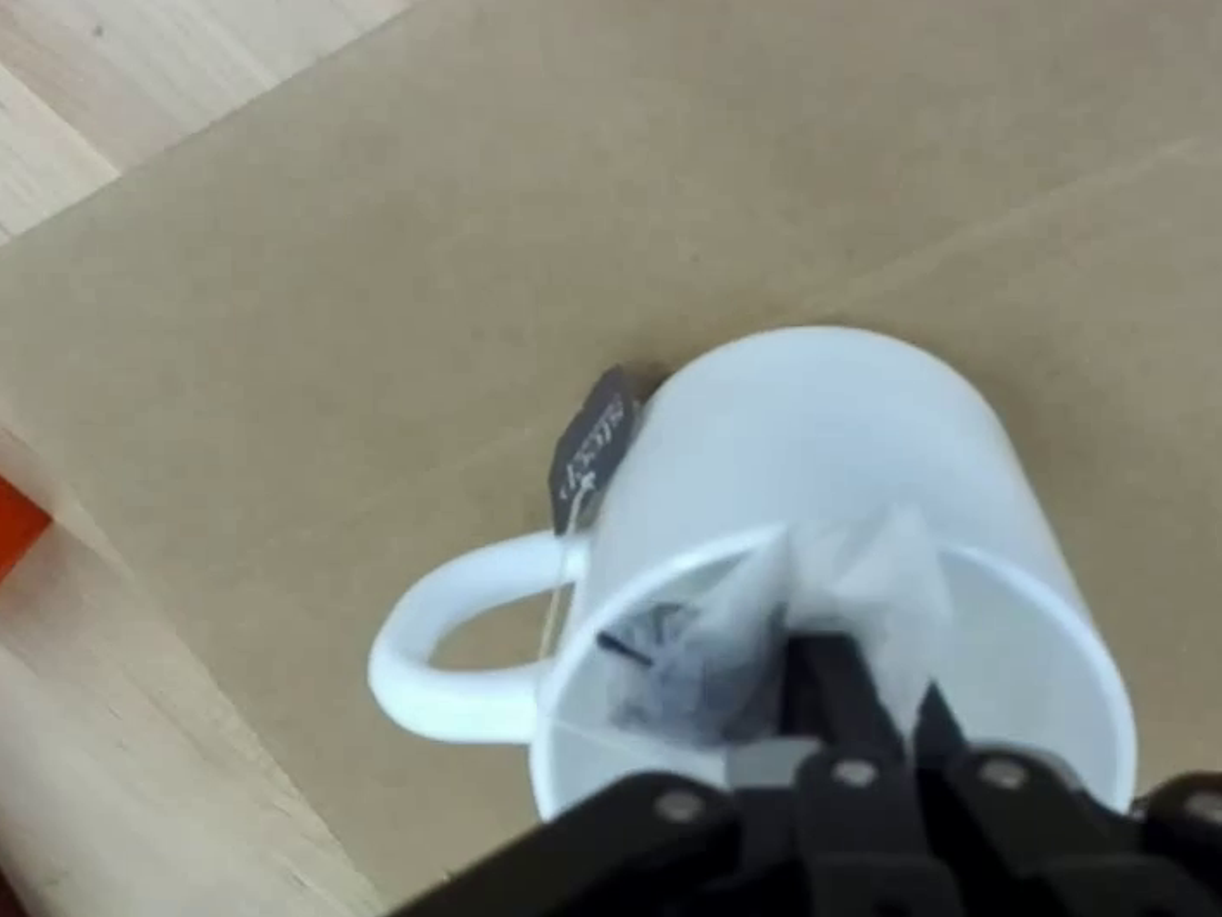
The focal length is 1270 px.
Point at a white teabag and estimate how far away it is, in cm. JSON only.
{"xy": [850, 577], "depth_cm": 15.8}
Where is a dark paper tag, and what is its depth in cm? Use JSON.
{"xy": [596, 439], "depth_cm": 21.5}
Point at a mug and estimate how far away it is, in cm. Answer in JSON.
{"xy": [818, 427], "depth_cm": 18.3}
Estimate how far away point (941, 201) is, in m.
0.219
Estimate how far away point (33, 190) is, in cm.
32.3
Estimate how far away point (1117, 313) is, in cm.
22.5
